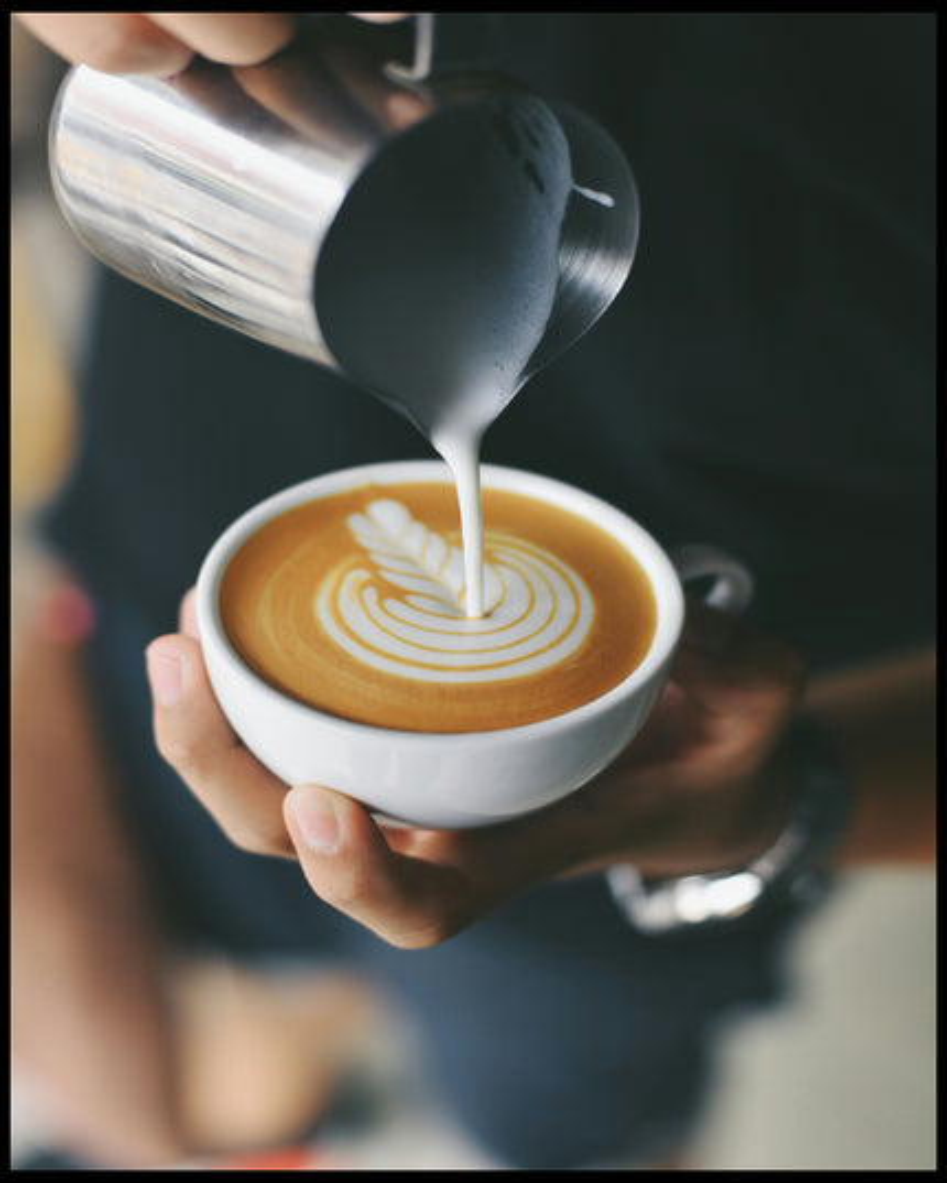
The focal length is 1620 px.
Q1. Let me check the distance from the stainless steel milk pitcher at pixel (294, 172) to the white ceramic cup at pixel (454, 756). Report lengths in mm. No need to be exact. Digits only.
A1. 125

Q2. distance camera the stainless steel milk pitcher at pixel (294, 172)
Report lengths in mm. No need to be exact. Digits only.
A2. 304

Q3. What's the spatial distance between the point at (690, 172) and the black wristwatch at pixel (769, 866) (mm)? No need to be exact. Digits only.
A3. 208

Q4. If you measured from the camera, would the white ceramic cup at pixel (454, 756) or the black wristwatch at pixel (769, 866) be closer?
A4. white ceramic cup

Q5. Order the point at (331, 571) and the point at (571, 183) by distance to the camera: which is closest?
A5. point at (571, 183)

